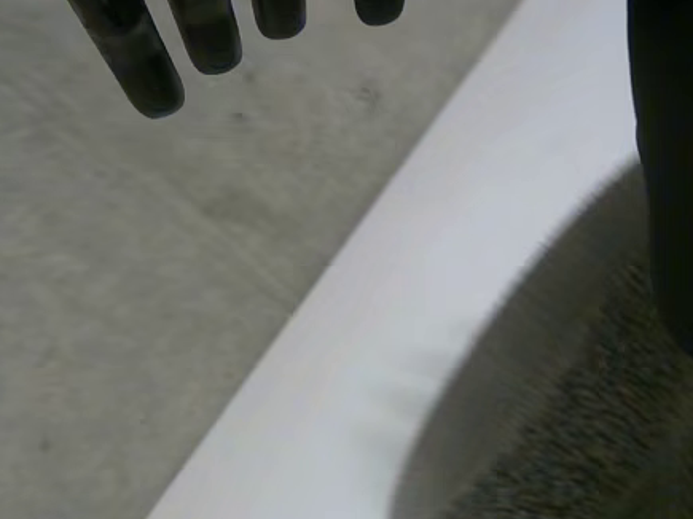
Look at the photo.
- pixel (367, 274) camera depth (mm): 504
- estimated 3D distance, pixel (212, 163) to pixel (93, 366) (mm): 196
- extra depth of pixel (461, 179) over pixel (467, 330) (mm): 152
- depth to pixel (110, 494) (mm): 517
